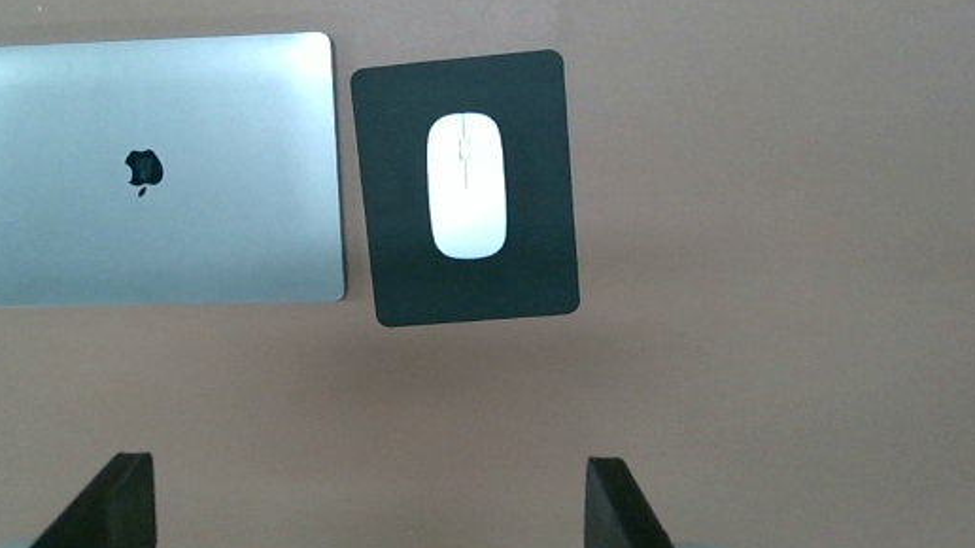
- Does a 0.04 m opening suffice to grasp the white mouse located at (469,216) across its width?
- No.
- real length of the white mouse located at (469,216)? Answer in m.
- About 0.114 m.
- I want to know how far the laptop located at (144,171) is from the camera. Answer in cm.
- About 57.5 cm.
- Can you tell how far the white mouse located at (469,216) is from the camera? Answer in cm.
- About 57.6 cm.
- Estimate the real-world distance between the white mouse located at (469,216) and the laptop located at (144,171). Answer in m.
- About 0.258 m.
